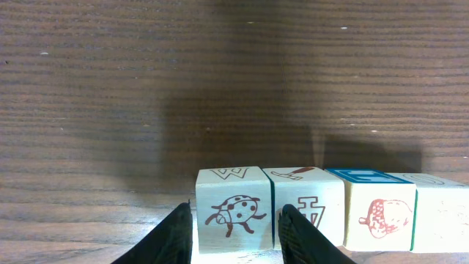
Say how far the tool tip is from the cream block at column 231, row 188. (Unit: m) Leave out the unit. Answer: 0.013
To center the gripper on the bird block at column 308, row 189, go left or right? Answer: right
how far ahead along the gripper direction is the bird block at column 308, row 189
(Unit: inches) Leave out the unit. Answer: 0.2
